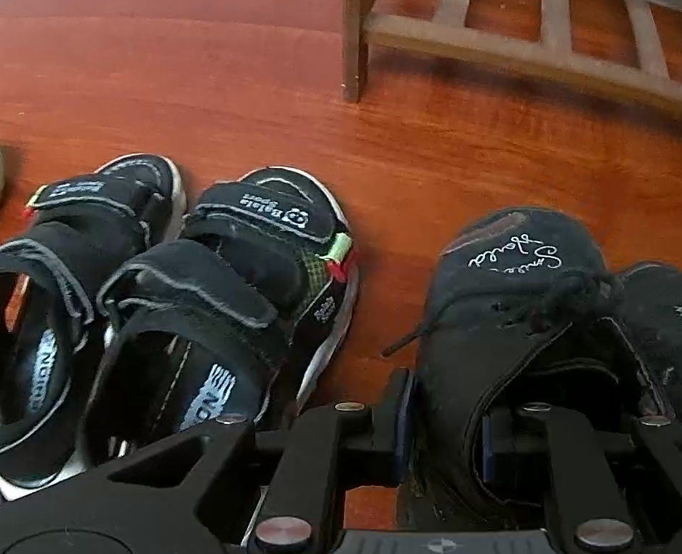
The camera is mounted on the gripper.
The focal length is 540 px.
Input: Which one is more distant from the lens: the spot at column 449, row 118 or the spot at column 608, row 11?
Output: The spot at column 608, row 11
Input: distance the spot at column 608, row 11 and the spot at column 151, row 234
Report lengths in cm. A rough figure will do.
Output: 43 centimetres
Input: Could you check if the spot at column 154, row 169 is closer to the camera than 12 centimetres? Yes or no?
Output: No
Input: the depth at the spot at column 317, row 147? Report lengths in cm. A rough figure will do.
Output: 33 centimetres
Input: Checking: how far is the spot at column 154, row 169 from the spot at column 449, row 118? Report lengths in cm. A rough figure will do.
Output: 19 centimetres
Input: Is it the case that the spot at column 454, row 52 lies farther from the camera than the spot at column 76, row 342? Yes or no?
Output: Yes
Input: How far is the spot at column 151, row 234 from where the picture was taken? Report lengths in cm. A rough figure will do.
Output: 26 centimetres
